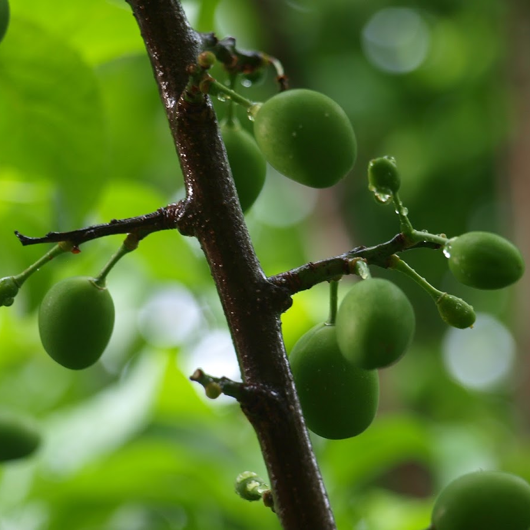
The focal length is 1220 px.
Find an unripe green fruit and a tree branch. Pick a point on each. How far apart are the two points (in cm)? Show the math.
Unripe green fruit: at (333, 386), depth ≈ 24.5 cm
Tree branch: at (112, 227), depth ≈ 23.9 cm
Difference across the image ≈ 5.4 cm
Depth difference = 24.5 - 23.9 = 0.6 cm
Straight-line distance = √(difference across the image² + depth difference²) = √(5.4² + 0.6²) = 5.4 cm
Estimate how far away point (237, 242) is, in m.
0.237
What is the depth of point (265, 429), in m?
0.230
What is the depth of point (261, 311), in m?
0.234
